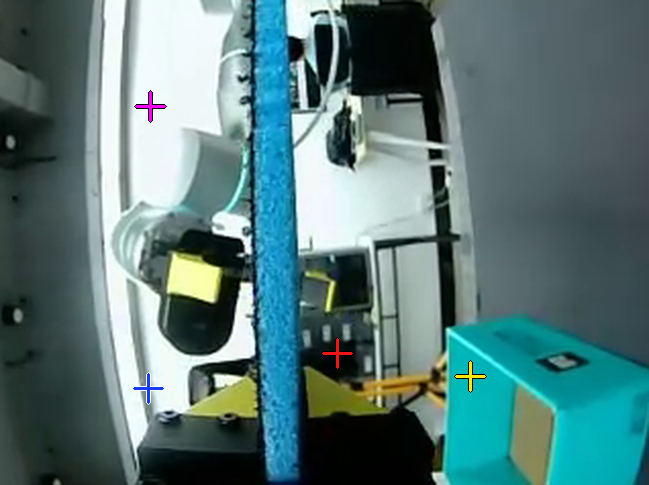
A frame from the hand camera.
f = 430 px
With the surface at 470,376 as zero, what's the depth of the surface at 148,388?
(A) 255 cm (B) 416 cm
A
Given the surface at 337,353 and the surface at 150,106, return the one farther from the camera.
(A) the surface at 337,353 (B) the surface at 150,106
B
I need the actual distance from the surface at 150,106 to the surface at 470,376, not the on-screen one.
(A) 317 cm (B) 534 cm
A
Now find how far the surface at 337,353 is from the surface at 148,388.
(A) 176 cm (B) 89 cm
A
